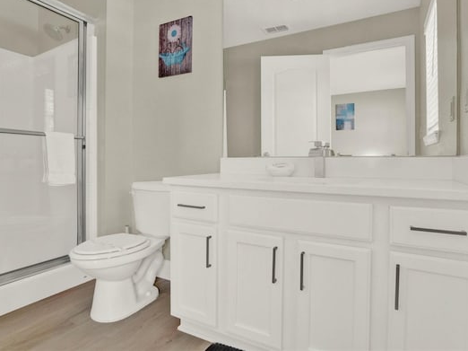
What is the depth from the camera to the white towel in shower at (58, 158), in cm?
219.1
